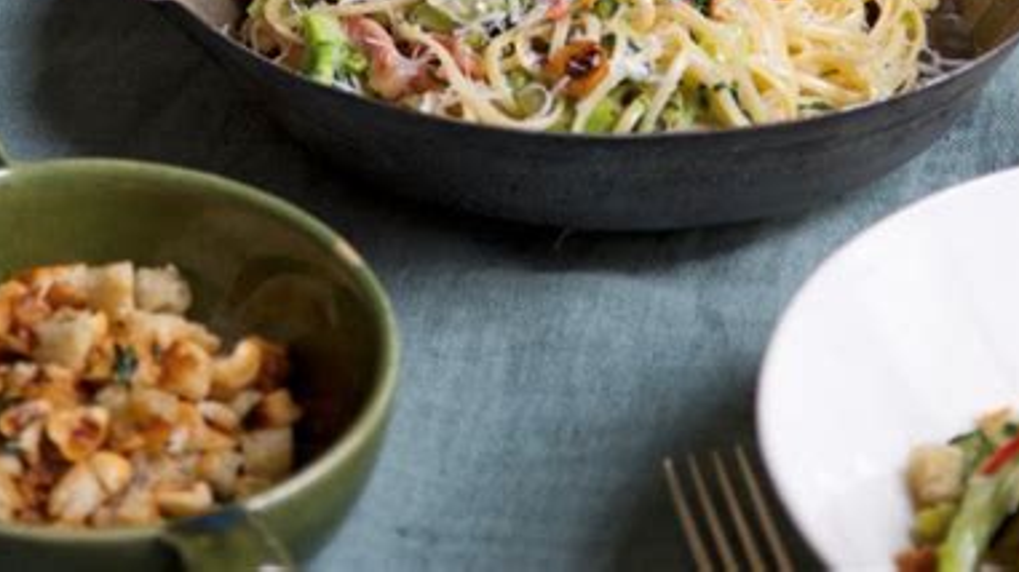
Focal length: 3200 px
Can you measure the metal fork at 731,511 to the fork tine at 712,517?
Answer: 8 millimeters
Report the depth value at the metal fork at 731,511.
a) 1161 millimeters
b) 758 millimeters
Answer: b
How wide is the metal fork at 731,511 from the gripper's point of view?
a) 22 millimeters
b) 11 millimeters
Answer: a
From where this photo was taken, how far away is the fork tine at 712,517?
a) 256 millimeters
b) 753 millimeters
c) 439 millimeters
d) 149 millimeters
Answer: b
